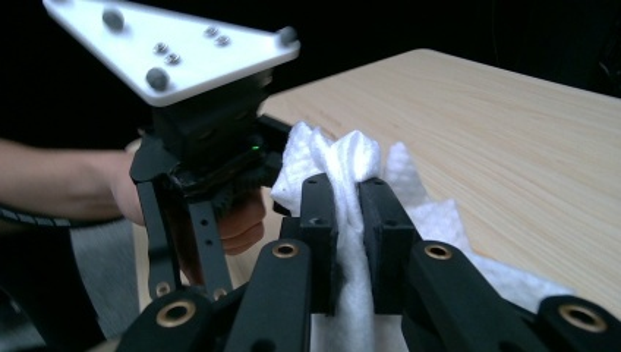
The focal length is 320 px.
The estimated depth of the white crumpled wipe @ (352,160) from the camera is 11.5 centimetres.
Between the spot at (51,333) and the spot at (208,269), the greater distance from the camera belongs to the spot at (51,333).
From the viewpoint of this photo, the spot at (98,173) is 23.2 centimetres away.
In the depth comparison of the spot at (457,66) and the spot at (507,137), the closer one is the spot at (507,137).
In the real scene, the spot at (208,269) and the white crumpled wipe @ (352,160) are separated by 7.3 centimetres, point to point.
